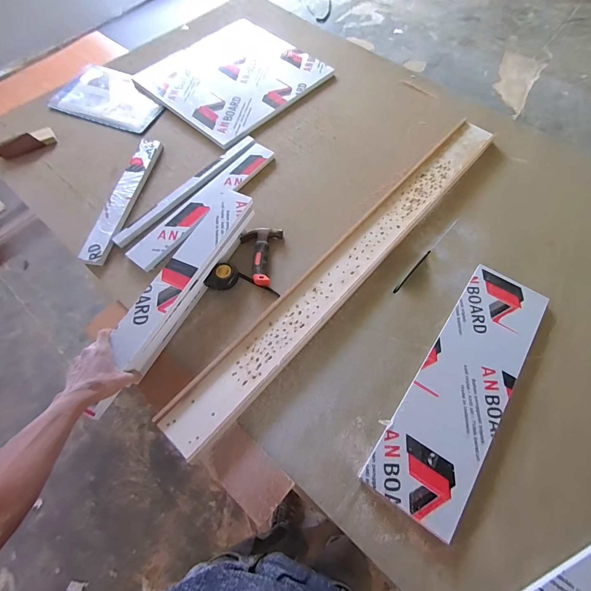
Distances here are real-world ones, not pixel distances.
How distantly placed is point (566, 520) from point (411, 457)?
10.79 inches

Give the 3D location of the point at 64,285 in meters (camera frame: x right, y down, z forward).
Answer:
(-1.212, -0.054, 1.826)

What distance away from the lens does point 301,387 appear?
0.672m

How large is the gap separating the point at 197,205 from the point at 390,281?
53.2 cm

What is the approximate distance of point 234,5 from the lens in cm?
127.8

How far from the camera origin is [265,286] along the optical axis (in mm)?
781

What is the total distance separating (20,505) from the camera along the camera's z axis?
419 mm

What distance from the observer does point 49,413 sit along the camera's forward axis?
0.513 metres

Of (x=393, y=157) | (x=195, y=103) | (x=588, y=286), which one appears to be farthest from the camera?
(x=195, y=103)

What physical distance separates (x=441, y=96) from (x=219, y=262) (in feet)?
2.906

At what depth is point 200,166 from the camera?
0.943 meters

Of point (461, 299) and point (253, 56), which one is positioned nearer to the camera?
point (461, 299)

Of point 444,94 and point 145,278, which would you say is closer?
point 145,278

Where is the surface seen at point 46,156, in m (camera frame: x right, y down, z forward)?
(-0.701, -0.395, 0.981)

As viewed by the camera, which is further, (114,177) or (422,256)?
(114,177)

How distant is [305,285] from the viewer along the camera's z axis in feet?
2.461

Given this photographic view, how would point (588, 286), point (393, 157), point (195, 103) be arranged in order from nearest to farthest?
point (588, 286) → point (393, 157) → point (195, 103)

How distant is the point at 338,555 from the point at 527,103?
267.5cm

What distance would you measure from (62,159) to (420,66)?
234.1cm

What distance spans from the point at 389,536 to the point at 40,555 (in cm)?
132.6

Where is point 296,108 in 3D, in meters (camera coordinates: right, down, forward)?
(0.007, -0.600, 1.040)

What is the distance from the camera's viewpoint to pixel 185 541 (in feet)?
3.974

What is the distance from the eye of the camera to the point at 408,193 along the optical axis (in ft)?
2.788
